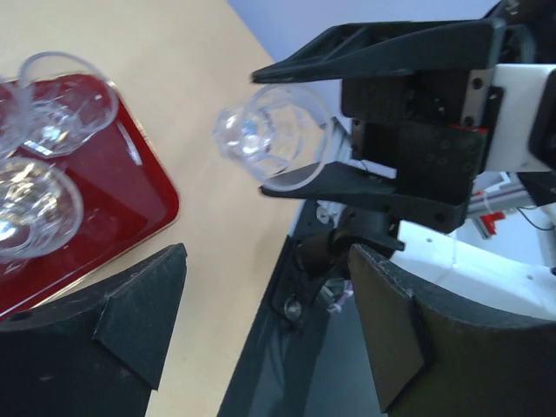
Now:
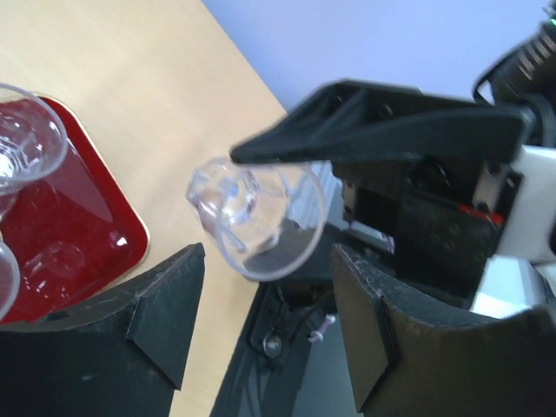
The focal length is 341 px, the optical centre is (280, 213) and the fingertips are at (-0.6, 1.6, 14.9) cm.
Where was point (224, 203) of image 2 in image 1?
[245, 142]
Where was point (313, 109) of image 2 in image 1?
[321, 49]
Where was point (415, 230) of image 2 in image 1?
[413, 152]
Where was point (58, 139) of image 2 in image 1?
[108, 103]
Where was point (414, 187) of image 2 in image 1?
[413, 116]
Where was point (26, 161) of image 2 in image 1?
[80, 125]
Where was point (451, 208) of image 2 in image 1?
[442, 126]
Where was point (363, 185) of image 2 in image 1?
[368, 119]
